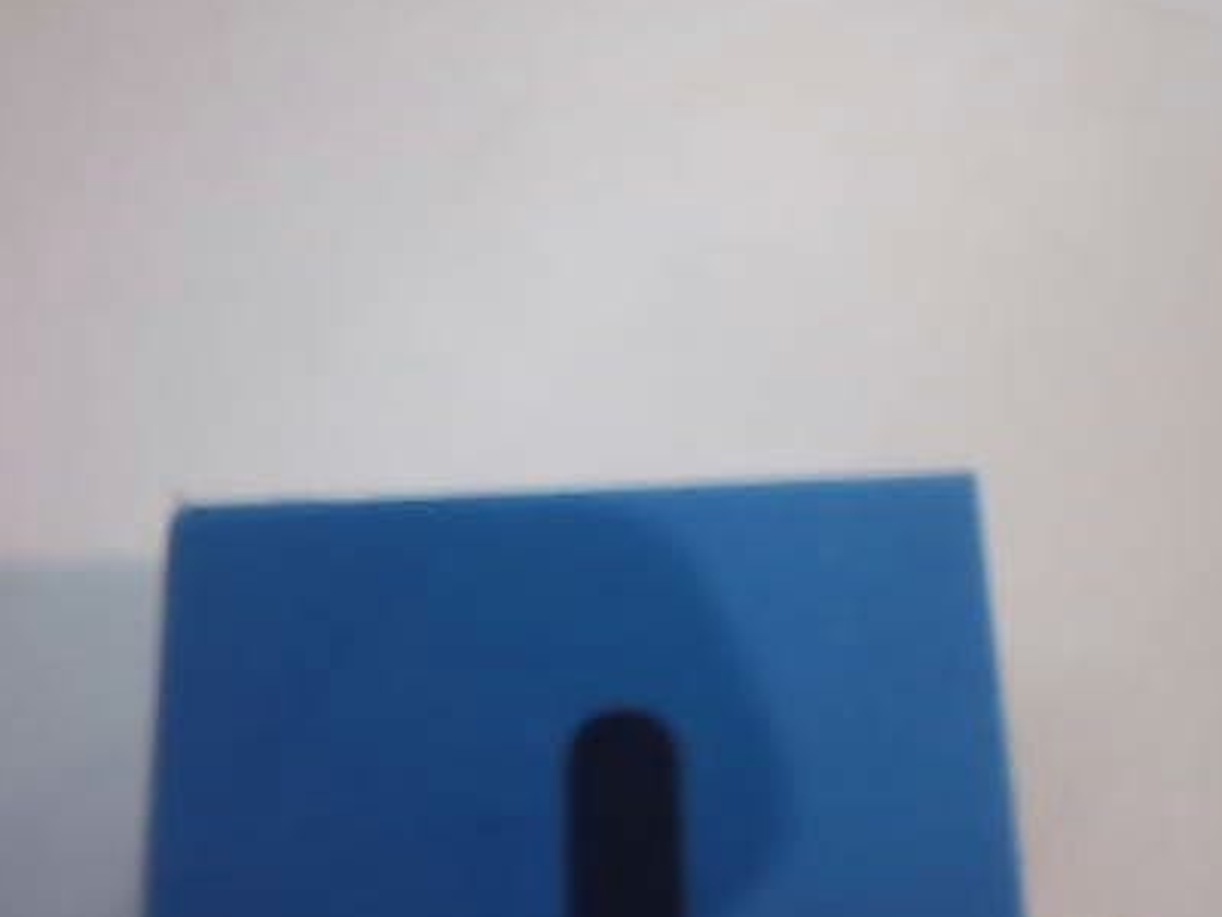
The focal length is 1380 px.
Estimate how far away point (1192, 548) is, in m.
0.140
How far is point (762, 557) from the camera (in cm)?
8.4
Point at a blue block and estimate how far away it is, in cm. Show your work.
Position in the image: (386, 667)
Edges: (154, 817), (1009, 817)
Apparent size = 1009 - 154 = 855 px
Physical size ≈ 4.7 cm
Depth = focal length × physical size / apparent size = 1380 × 4.7 / 855 = 7.6 cm
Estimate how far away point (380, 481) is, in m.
0.133
